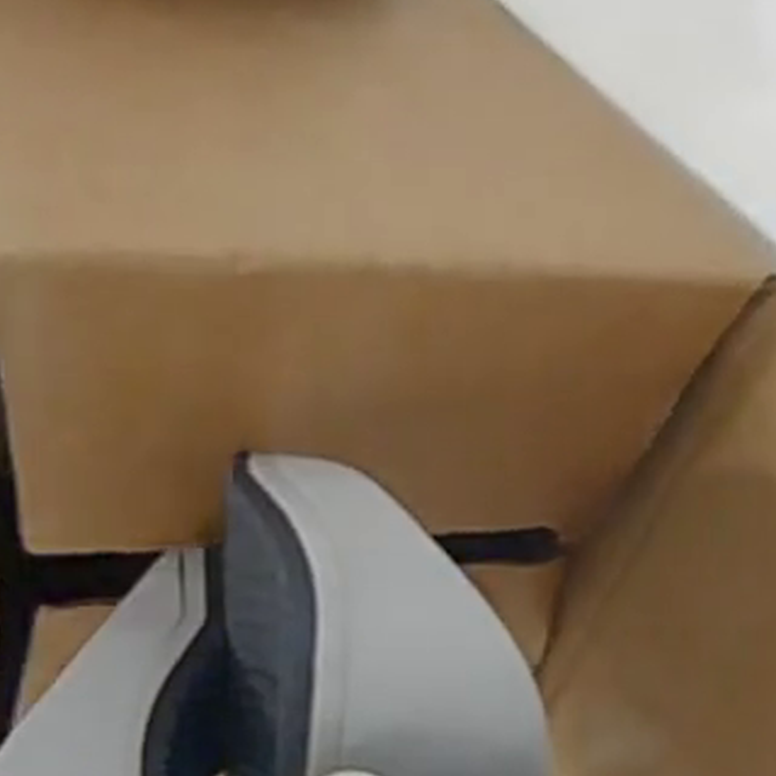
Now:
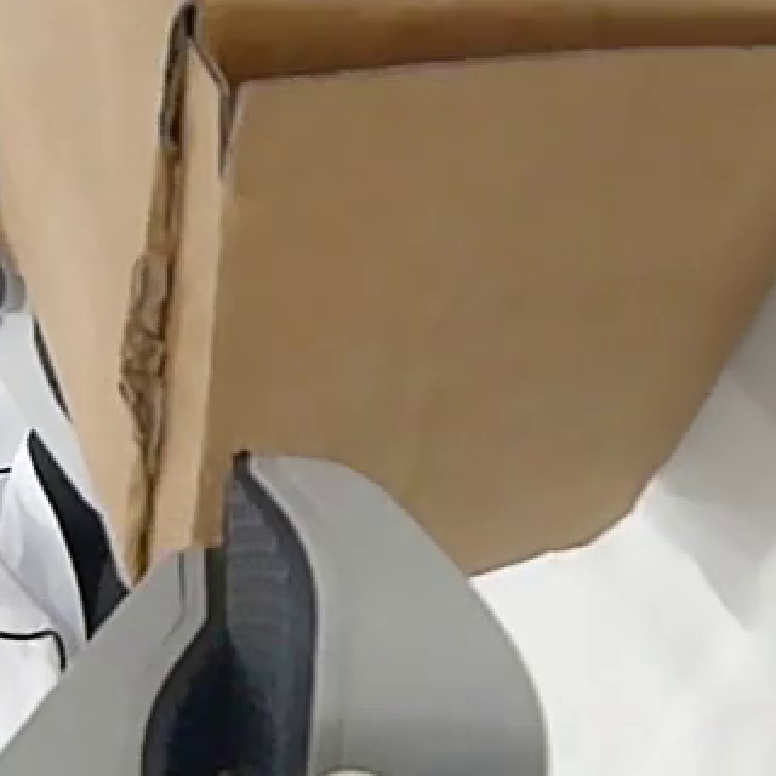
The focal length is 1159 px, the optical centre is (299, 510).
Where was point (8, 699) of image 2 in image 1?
out of view
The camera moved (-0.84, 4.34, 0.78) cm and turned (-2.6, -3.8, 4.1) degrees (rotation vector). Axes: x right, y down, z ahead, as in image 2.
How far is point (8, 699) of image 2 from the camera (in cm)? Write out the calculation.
Same point in image 1: out of view, so can't triangulate
Depth by eye ~ 84.5 cm
